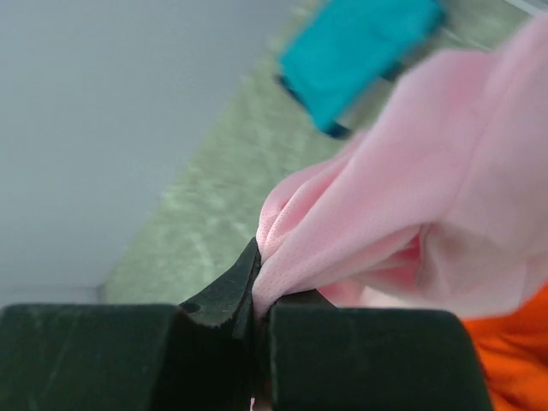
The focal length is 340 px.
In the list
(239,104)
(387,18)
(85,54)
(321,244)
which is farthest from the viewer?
(239,104)

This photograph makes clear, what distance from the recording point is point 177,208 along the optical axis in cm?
76.6

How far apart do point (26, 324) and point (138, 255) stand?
89.3 centimetres

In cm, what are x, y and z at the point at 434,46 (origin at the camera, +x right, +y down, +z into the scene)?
(20.1, -20.6, 43.7)

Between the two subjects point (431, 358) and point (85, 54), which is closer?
point (431, 358)

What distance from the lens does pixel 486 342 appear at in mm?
301

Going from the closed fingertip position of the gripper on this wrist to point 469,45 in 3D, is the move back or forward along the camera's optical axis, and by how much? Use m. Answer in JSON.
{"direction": "forward", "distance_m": 0.262}

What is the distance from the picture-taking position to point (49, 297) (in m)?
0.964

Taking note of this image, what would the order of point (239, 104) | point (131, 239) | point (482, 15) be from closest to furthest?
1. point (482, 15)
2. point (239, 104)
3. point (131, 239)

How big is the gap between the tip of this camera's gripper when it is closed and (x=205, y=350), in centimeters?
10.3

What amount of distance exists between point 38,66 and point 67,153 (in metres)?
0.188

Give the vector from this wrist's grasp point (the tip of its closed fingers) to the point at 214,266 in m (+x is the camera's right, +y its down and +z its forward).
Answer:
(-0.124, 0.105, 0.512)

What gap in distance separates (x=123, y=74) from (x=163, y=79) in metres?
0.071

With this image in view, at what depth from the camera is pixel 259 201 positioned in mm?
606

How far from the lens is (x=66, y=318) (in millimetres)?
34

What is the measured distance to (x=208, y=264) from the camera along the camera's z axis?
67.4 centimetres

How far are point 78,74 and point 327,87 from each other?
423 millimetres

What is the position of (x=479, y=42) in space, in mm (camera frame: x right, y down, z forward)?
(242, -196, 404)

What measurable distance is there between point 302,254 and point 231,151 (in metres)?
0.592

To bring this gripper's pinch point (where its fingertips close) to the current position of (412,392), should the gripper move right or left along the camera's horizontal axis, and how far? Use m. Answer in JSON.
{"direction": "right", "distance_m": 0.017}

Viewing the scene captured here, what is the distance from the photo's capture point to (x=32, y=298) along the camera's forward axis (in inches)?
36.74

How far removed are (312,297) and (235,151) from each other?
60.2 cm

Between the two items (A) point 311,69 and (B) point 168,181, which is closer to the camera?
(A) point 311,69

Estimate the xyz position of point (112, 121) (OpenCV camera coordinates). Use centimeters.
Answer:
(-33.3, -16.4, 66.3)

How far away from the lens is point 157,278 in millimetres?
786

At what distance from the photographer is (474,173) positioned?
4.92 inches

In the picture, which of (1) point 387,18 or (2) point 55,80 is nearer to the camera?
(1) point 387,18
